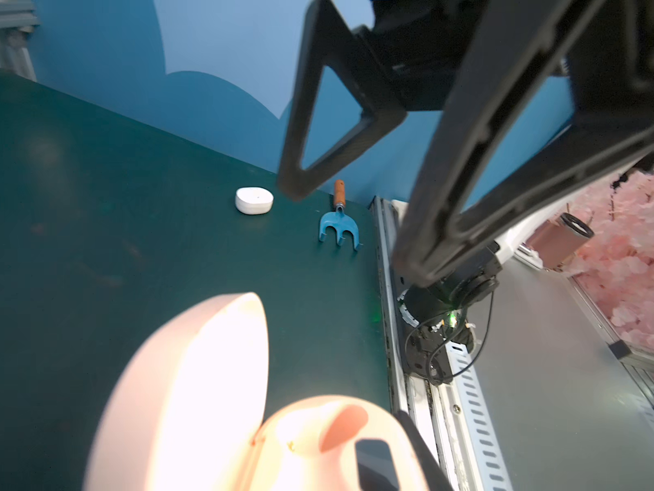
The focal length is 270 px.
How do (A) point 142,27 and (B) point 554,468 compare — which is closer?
(B) point 554,468

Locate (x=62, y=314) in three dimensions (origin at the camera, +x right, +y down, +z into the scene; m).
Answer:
(-0.245, 0.059, 0.249)

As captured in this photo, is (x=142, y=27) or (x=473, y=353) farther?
(x=142, y=27)

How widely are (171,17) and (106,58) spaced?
145 mm

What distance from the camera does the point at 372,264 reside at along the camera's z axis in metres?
0.47

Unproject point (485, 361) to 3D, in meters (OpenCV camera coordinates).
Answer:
(0.238, 0.163, 0.400)

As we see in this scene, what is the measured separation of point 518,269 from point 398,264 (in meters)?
0.72

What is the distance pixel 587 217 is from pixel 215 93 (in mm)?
923

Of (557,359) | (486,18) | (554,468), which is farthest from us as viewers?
(557,359)

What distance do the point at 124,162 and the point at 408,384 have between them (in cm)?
50.2

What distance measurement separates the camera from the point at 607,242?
672mm

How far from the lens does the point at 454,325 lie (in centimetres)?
39.1

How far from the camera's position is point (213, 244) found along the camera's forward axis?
0.37m

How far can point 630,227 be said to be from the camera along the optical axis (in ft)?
2.10

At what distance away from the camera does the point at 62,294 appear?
0.26 metres

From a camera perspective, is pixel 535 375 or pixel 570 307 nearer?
pixel 535 375

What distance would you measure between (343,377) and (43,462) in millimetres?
252

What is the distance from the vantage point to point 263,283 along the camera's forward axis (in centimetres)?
35.6

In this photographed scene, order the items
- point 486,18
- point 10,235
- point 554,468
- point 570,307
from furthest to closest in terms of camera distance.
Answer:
point 570,307, point 554,468, point 10,235, point 486,18

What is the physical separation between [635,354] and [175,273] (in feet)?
2.72

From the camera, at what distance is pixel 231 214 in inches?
16.93

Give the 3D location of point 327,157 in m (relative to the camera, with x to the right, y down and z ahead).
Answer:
(0.000, -0.037, 0.132)

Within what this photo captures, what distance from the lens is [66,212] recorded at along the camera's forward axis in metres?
0.33
